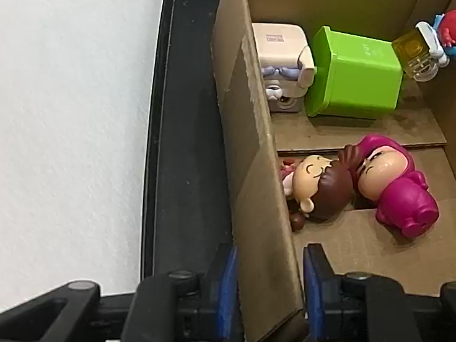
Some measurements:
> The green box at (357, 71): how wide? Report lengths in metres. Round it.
About 0.05 metres across.
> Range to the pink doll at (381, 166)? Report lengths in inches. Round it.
10 inches.
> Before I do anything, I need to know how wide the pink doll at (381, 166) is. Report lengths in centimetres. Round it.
Approximately 3 centimetres.
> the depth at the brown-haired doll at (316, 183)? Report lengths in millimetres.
Estimated at 238 millimetres.
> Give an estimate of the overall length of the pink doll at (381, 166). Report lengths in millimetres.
63 millimetres.
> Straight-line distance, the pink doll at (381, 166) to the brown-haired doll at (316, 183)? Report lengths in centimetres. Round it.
4 centimetres or so.
